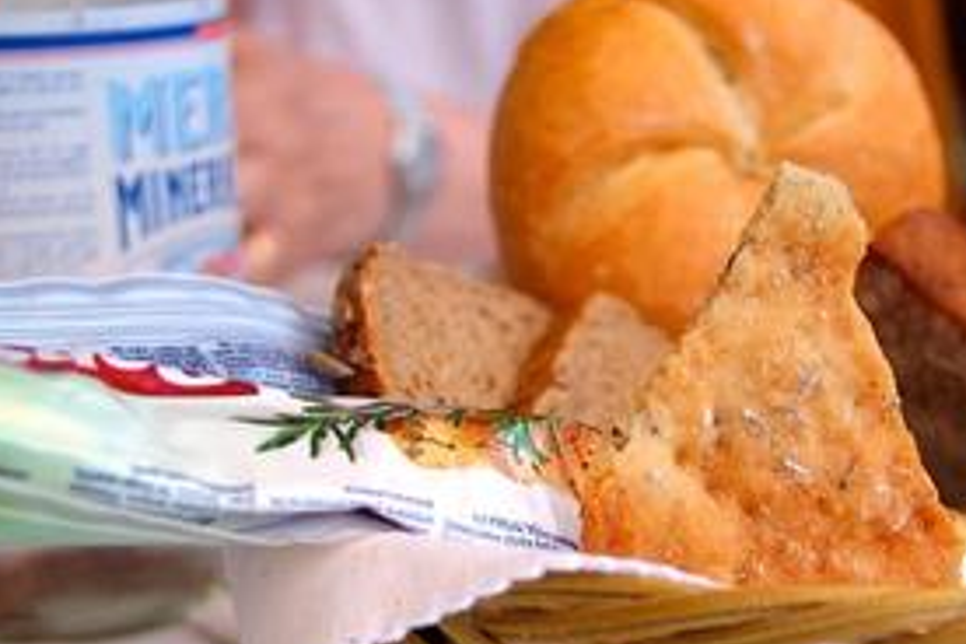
From where the picture was taken, the blue and white bottle label at (78,138) is about 57.5 cm away.
Measured from the camera, the crusty bread roll at (694,127) is 63.3 cm away.
The blue and white bottle label at (78,138) lies at a distance from the crusty bread roll at (694,127) of about 14.6 cm.
